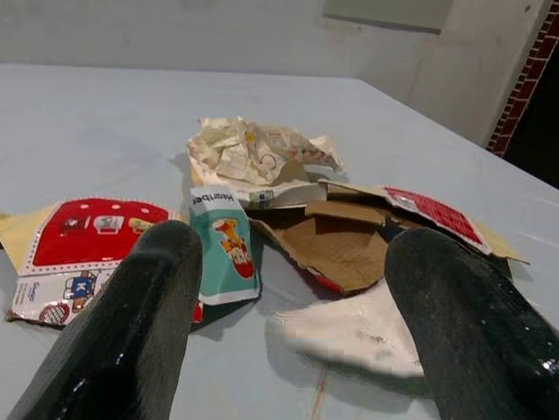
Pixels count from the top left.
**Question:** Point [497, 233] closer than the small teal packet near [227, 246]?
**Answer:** no

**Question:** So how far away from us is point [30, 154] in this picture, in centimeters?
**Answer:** 38 centimeters or so.

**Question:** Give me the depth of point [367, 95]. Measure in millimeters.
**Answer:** About 821 millimeters from the camera.

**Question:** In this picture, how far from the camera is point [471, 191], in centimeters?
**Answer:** I'd say 45 centimeters.

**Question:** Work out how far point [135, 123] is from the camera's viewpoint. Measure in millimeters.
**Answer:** 484 millimeters.

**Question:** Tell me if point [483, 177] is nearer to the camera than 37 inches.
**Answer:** yes

